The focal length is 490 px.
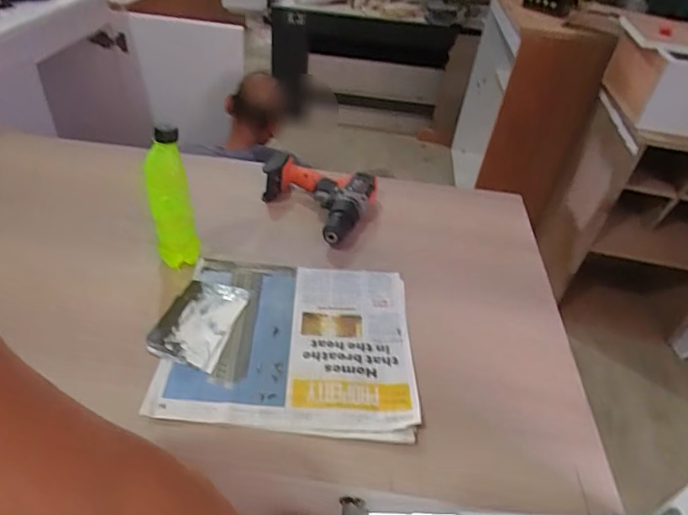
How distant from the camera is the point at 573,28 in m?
1.516

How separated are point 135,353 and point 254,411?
17.5 centimetres

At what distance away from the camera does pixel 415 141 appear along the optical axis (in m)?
2.631

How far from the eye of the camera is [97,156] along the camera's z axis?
0.877 m

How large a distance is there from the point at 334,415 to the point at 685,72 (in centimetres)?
125.1

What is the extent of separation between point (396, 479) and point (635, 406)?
1.410 m

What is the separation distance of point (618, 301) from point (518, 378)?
53.10 inches

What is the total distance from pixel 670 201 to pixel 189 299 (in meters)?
1.438

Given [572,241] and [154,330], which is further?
[572,241]

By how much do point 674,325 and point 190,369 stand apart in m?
1.723

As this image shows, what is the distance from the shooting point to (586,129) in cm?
176.5

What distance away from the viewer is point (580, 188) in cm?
171.4

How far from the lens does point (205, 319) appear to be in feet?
2.143

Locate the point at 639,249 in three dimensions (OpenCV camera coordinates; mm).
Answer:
(941, -26, 1622)

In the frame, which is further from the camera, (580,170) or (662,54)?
(580,170)

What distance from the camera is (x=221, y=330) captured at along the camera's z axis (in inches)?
25.18

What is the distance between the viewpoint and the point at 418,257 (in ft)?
2.636

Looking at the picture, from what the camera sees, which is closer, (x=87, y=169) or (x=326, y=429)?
(x=326, y=429)

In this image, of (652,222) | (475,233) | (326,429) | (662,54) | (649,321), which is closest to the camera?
(326,429)

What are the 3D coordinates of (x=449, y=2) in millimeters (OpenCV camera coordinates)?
(452, -1101, 2134)

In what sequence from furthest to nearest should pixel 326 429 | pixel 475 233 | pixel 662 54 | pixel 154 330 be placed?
pixel 662 54 > pixel 475 233 > pixel 154 330 > pixel 326 429

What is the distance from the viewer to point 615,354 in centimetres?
169.9

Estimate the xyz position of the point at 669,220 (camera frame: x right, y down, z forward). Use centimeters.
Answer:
(98.1, -11.3, 154.2)
